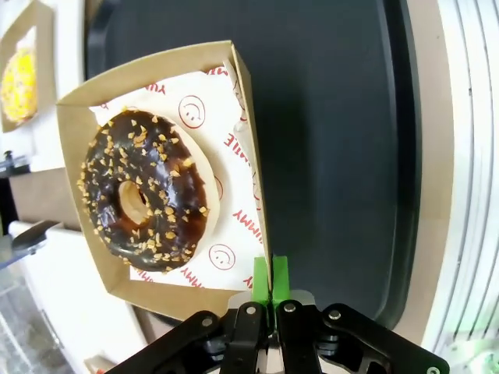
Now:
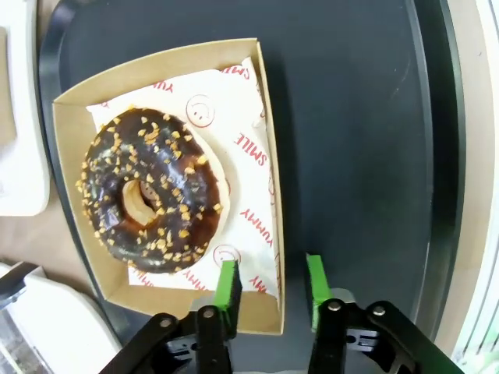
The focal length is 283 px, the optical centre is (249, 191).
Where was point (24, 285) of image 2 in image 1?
[45, 238]
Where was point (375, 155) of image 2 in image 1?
[348, 115]
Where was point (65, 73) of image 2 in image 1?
[106, 50]
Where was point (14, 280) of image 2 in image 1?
[35, 234]
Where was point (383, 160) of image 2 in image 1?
[354, 120]
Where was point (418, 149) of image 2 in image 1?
[383, 111]
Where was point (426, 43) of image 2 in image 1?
[390, 31]
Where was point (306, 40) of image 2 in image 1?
[297, 29]
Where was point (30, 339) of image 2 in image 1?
[39, 301]
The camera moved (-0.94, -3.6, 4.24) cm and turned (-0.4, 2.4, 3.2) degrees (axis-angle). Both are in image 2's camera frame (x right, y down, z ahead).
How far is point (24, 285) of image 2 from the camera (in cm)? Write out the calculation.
Match in image 1: (45, 238)
Lens distortion: too large to triangulate
Depth by eye: about 24.1 cm
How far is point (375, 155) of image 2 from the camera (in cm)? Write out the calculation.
Match in image 1: (348, 115)
Lens distortion: too large to triangulate
Depth by eye: about 13.4 cm
